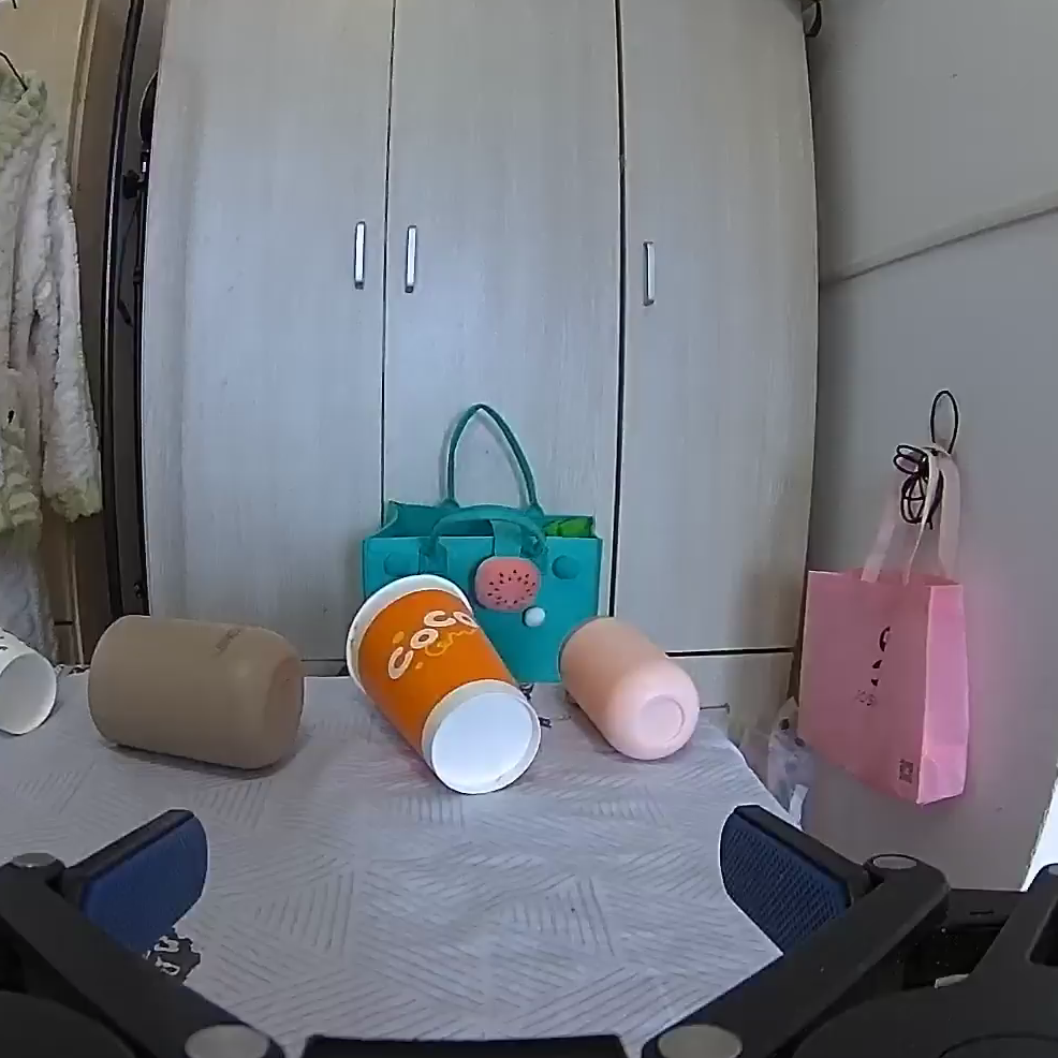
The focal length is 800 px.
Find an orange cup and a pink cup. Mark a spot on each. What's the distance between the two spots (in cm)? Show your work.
Orange cup: at (417, 655), depth: about 43.3 cm
Pink cup: at (638, 699), depth: about 43.5 cm
Offset across the image: about 12.4 cm
Depth offset = 43.5 - 43.3 = 0.2 cm
Distance = sqrt(offset across the image^2 + depth offset^2) = sqrt(12.4^2 + 0.2^2) = 12.4 cm
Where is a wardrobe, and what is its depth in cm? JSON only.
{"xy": [453, 165], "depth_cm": 102.4}
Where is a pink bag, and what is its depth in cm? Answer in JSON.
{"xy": [882, 640], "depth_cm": 92.2}
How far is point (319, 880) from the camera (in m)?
0.32
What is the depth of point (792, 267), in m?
1.13
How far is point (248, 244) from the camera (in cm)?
101.8
